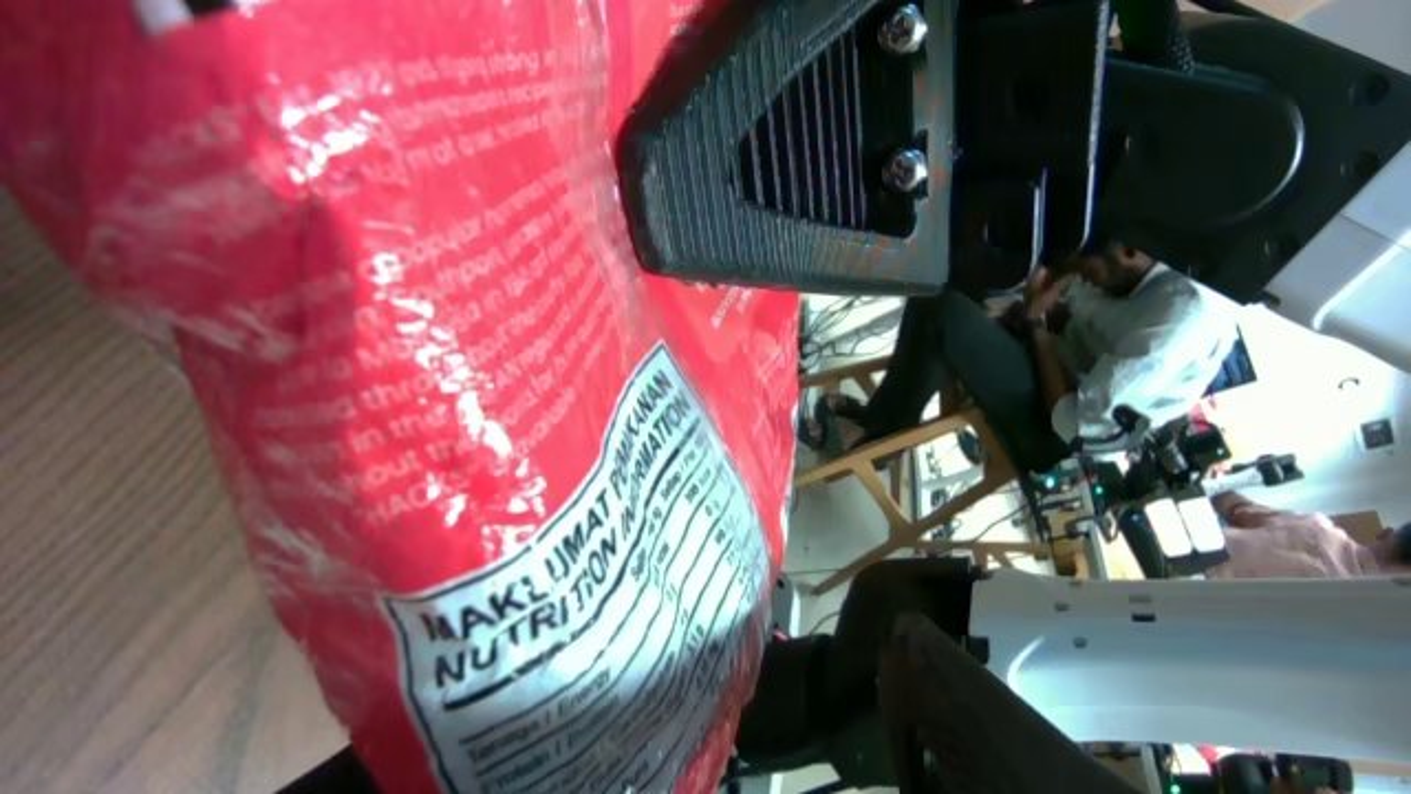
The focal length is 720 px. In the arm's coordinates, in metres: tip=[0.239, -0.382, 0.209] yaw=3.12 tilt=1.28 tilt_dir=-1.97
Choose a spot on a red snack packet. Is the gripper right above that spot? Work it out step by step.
Red snack packet: pixel (305, 168)
Going straight down, the gripper lands at: (117, 790)
Error right in the image ≈ -0.070 m (measured parallel to the ground, though from here the point appears right of the landing spot)
Error up in the image ≈ 0.004 m
Image right, in the arm's axes = (cos(yaw), sin(yaw)) = (cos(3.12), sin(3.12)) = (-1.000, 0.022)
Image up, in the arm's axes = (-sin(yaw), cos(yaw)) = (-0.022, -1.000)
Move = error right × image right + error up × image up = -0.070 × (-1.000, 0.022) + 0.004 × (-0.022, -1.000) = (0.070, -0.006) m
Goal = tip + move = (0.239, -0.382) + (0.070, -0.006) = (0.309, -0.388) m
Length of the move = √(0.070² + (-0.006)²) = 0.070 m
Lined up (within 0.02 m)? 0.070 ≥ 0.02, so no
